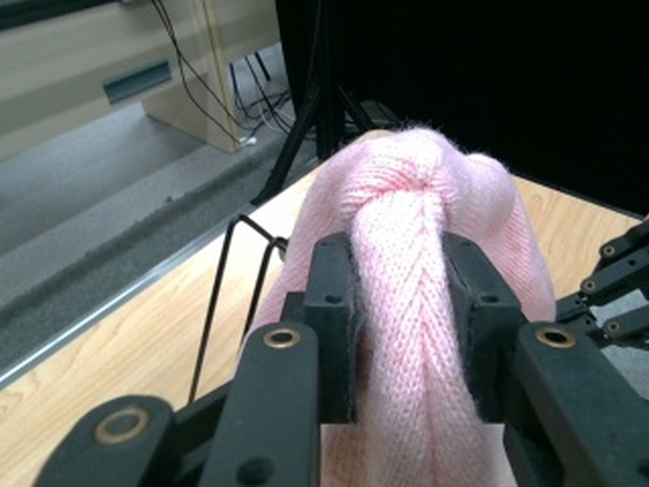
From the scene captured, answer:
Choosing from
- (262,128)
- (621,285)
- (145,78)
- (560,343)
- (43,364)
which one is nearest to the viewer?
(560,343)

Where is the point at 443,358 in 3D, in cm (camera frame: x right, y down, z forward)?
(2.2, 2.1, 7.9)

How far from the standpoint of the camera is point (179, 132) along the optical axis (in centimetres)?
180.0

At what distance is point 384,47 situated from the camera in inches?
51.18

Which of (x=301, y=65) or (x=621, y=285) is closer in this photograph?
(x=621, y=285)

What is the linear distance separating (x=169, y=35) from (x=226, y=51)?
0.216 m

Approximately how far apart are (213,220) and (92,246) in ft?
1.180

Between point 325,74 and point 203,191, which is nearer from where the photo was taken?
point 325,74

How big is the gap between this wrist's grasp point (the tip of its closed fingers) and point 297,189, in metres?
0.418

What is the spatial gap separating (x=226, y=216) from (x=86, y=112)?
47.4 cm

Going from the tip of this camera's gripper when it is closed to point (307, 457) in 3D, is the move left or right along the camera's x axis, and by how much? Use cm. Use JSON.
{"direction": "left", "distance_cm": 1.7}

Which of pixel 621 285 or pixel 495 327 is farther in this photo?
pixel 621 285

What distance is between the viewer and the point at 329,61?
4.301 ft

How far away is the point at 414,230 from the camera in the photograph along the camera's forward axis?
93 mm

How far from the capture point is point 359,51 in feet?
4.459

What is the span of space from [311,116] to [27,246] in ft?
3.103

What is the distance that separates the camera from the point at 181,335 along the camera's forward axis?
38.3 cm

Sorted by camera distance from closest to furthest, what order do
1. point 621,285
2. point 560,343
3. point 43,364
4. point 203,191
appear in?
point 560,343, point 621,285, point 43,364, point 203,191

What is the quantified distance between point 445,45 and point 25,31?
40.69 inches

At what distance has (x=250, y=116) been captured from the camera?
1.862 metres

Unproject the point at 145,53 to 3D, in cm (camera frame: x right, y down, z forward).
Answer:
(-51.4, -54.5, 128.7)

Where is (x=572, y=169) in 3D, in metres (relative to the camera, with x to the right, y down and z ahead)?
(0.686, -0.205, 1.175)

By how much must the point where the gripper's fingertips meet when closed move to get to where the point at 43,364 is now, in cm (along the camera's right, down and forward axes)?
(-24.5, 9.2, 25.8)

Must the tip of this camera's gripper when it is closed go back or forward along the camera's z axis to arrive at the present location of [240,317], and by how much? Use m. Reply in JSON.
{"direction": "forward", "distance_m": 0.281}

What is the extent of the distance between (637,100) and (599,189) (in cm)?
26.6

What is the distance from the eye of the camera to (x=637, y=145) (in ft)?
3.406

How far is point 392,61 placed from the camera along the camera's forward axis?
1.310 m
